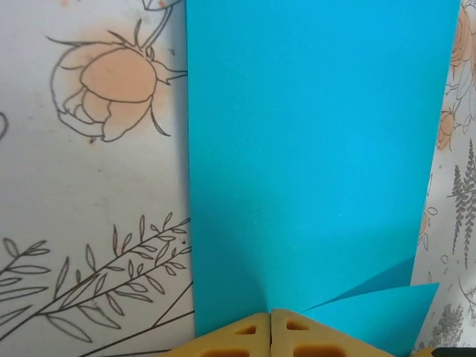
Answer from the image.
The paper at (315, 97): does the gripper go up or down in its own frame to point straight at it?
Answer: up
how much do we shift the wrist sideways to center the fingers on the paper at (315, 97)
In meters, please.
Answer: right: 0.012
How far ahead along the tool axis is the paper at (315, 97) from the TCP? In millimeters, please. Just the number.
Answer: 26
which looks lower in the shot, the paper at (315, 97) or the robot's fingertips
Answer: the robot's fingertips
